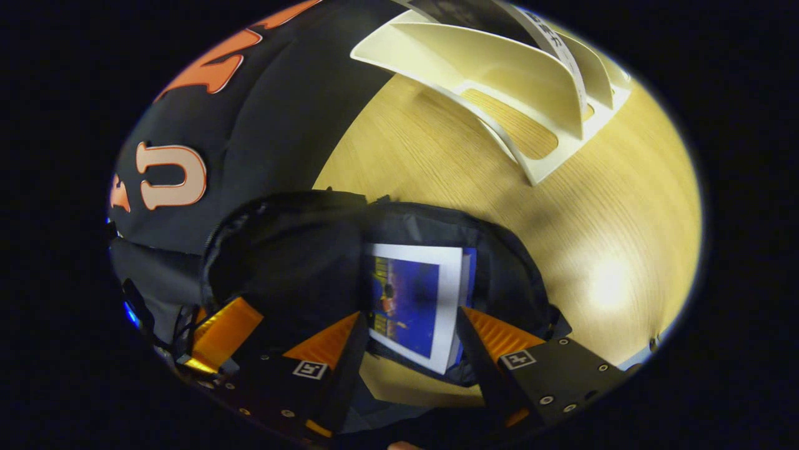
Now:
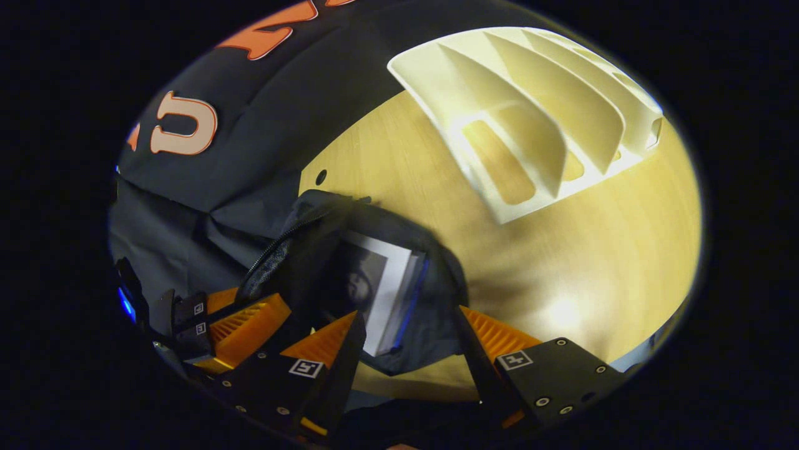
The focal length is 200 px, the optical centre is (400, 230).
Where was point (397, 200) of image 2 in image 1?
[417, 192]
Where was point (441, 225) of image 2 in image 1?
[474, 204]
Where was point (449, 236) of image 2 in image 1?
[487, 214]
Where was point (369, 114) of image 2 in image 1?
[355, 120]
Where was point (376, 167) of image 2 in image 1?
[382, 167]
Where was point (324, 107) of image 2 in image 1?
[308, 124]
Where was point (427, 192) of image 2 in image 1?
[446, 174]
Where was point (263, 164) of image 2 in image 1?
[266, 197]
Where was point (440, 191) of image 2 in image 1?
[459, 170]
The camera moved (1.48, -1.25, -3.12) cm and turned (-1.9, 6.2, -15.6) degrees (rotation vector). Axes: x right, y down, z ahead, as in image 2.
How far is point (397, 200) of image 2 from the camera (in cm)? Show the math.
Match in image 1: (417, 192)
Lens distortion: small
Without the rotation = (417, 192) rotated by (1.9, -6.2, 15.6) degrees = (406, 188)
Disparity in y = 188 − 200 = -12 px
Pixels from centre = 188 − 230 = -42 px
Depth = (focal length × move down − pixels from centre × move ahead) / disparity = (200 × (-1.25) − (-42) × (-3.12)) / (-12) = (-250 − 131.04) / (-12) = -381.04 / (-12) = 31.8 cm
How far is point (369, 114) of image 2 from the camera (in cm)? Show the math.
Match in image 1: (355, 120)
Lens distortion: too large to triangulate
Estimated depth ≈ 45.9 cm
